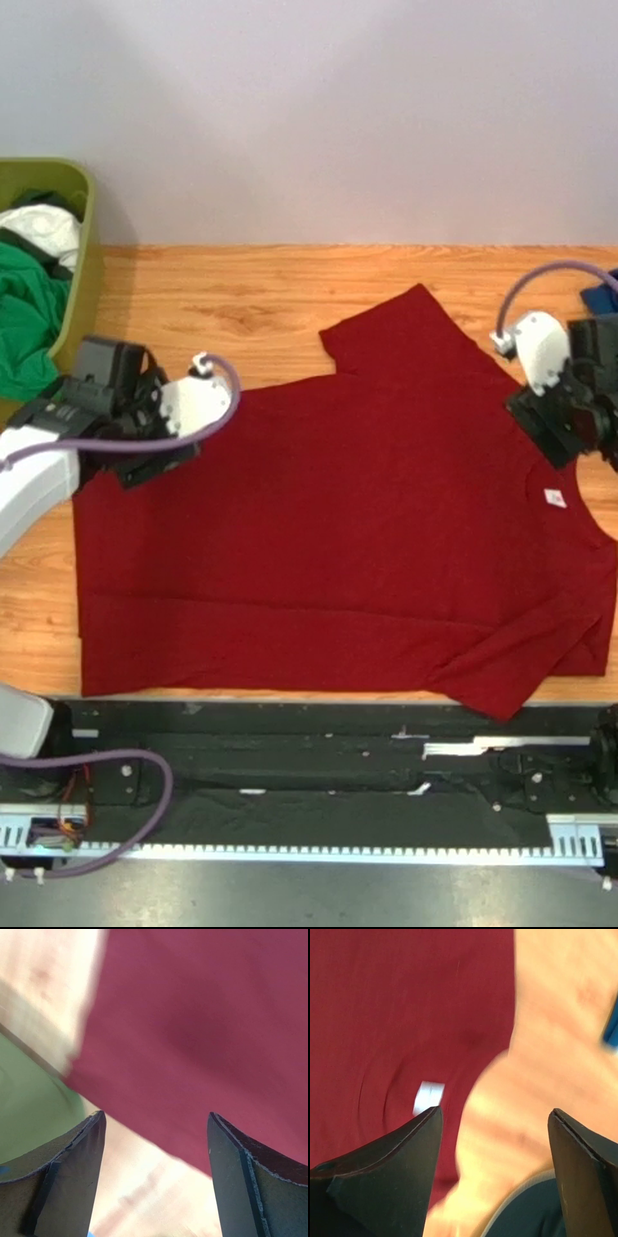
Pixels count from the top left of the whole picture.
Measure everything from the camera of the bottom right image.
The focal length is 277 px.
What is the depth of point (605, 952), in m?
0.281
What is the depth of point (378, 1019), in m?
0.217
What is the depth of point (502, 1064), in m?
0.272
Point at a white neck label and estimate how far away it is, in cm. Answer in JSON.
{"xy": [428, 1097], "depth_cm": 25.1}
